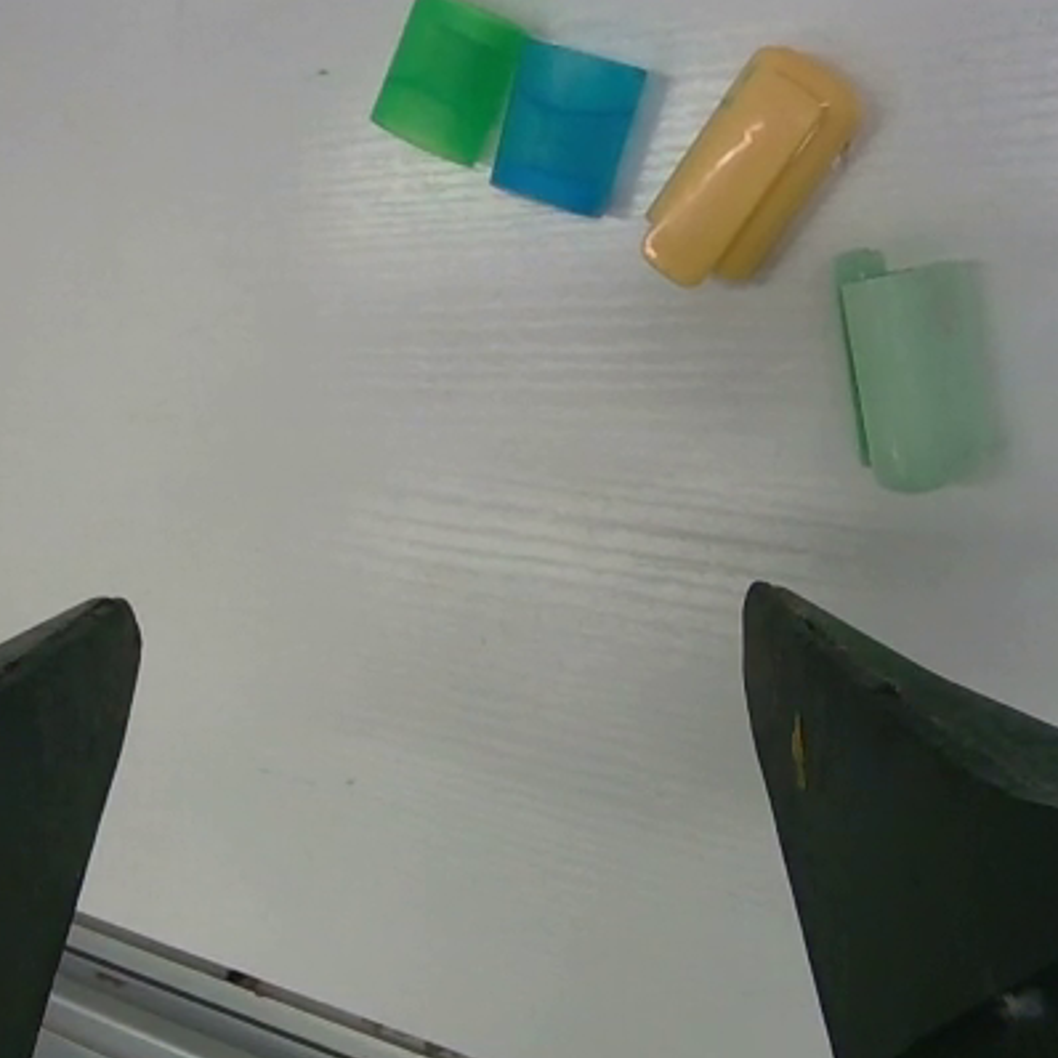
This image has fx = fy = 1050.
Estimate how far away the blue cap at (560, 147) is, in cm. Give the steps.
Real size: about 2.9 cm
Endpoints: (545, 201), (587, 53)
Size in the image = sqrt((587 - 545)^2 + (201 - 53)^2) = 154 px
Depth = focal length * real size / size in the image = 1050 * 2.9 / 154 = 19.8 cm
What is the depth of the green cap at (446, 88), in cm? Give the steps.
Real size: about 3.0 cm
Endpoints: (424, 148), (477, 9)
Size in the image = sqrt((477 - 424)^2 + (148 - 9)^2) = 149 px
Depth = focal length * real size / size in the image = 1050 * 3.0 / 149 = 21.1 cm
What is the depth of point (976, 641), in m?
0.201
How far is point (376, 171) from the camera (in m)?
0.246
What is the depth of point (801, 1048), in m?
0.239
